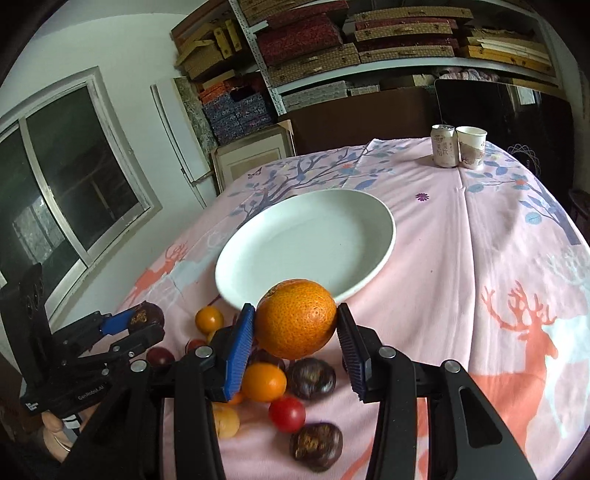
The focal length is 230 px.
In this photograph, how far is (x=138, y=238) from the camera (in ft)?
3.60

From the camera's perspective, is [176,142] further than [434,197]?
Yes

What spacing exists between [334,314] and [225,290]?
19.8cm

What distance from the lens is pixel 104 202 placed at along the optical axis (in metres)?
0.98

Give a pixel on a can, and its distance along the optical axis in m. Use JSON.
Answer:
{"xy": [444, 146], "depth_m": 0.369}

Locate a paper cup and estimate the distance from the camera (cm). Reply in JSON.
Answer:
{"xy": [472, 148], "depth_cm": 32.8}

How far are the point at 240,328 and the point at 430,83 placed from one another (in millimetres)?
1434

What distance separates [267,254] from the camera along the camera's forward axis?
13.85 inches

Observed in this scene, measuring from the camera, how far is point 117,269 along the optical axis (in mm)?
965

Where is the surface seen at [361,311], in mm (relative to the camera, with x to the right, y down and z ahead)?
(67, 63, 226)

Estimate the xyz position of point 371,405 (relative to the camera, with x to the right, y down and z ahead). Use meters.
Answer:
(0.061, 0.125, 0.146)

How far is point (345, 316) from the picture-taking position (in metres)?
0.10

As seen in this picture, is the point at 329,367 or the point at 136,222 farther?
the point at 136,222

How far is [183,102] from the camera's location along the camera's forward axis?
123.6cm

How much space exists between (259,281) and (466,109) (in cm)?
120.3

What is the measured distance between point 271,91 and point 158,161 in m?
0.84

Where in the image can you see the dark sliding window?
(66, 177)

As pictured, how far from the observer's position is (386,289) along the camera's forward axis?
9.28 inches

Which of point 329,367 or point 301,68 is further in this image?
point 301,68

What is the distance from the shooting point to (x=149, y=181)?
1.16 m
